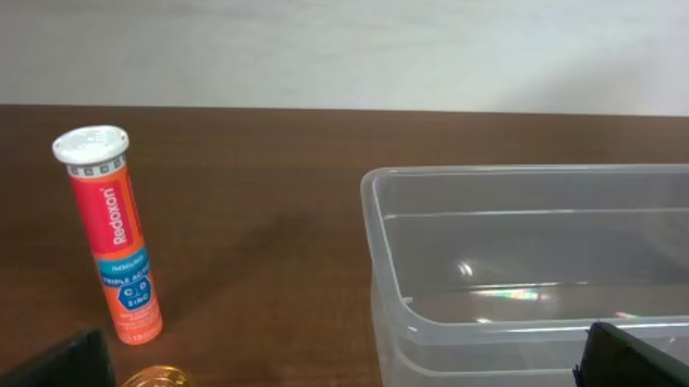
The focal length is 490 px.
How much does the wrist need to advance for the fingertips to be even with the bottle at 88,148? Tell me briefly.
14.8 centimeters forward.

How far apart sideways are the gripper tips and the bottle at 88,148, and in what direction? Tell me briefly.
From here, 12.8 centimeters to the left.

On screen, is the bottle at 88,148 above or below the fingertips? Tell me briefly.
The bottle at 88,148 appears above the fingertips in the camera image.

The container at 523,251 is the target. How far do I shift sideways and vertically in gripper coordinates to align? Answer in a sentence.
Move 12.1 centimeters to the right and 12.3 centimeters down.

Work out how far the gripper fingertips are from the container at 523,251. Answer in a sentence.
I'd put it at 27.4 centimeters.

